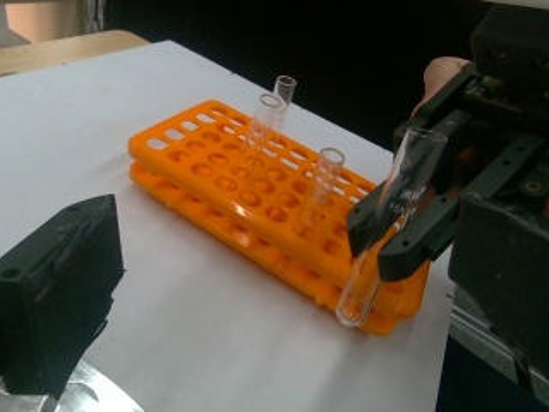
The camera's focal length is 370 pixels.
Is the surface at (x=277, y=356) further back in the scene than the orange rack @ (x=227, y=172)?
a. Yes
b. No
b. No

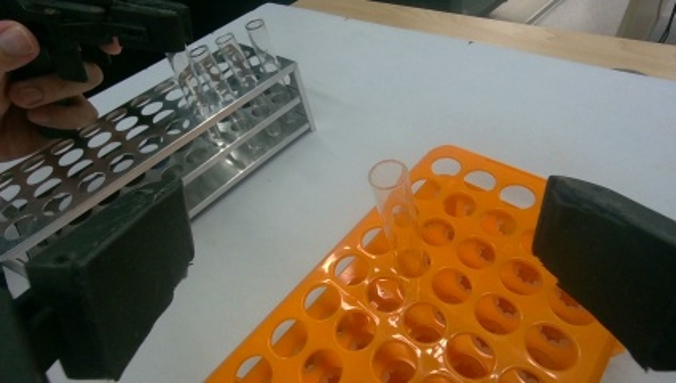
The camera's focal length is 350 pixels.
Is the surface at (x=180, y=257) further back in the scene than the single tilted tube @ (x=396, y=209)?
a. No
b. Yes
a. No

